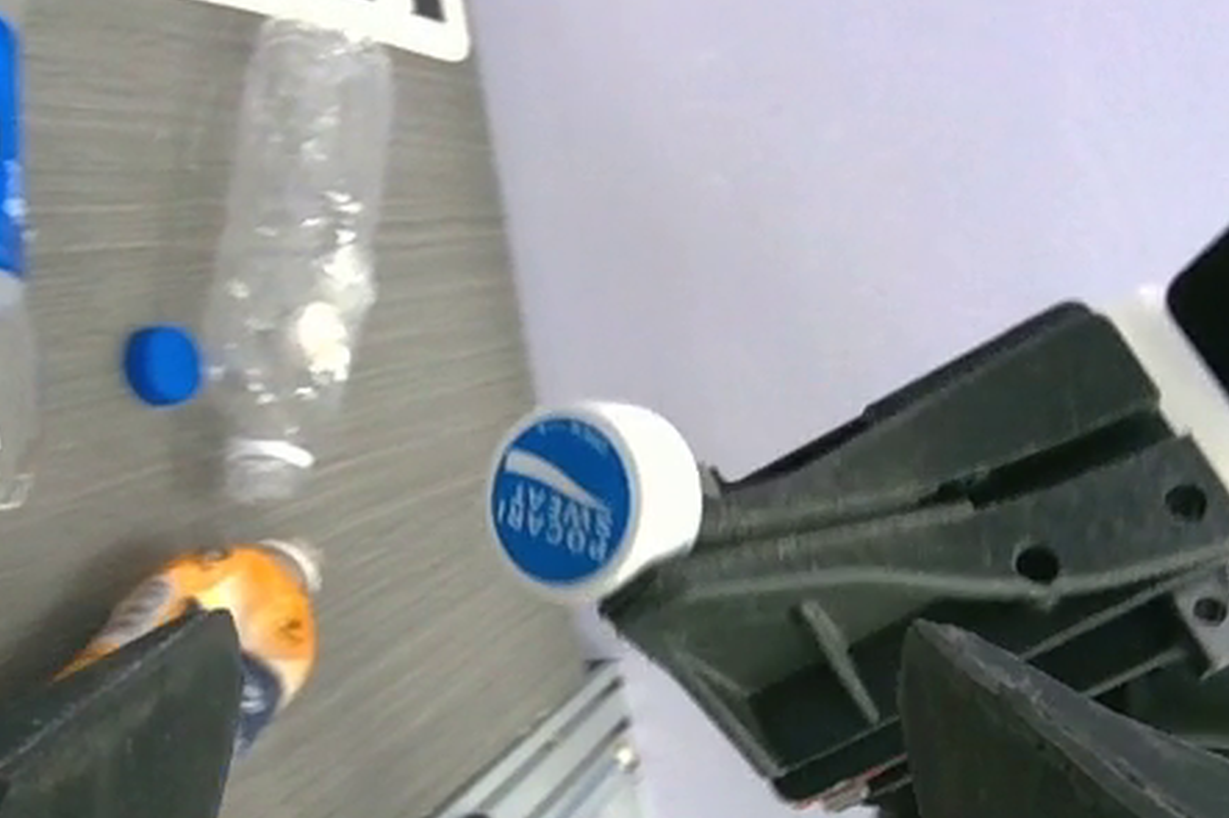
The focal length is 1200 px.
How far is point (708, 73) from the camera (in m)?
0.71
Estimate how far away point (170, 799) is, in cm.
12.5
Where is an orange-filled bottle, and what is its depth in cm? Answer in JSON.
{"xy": [253, 578], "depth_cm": 44.2}
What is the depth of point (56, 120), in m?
0.43
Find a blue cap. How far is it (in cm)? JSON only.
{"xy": [165, 356], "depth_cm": 45.2}
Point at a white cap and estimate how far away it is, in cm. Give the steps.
Location: (589, 472)
Opposite edges: (496, 547), (681, 439)
Apparent size = sqrt((681 - 496)^2 + (547 - 439)^2) = 214 px
Actual size: about 3.2 cm
Distance = focal length * actual size / apparent size = 1200 * 3.2 / 214 = 17.9 cm
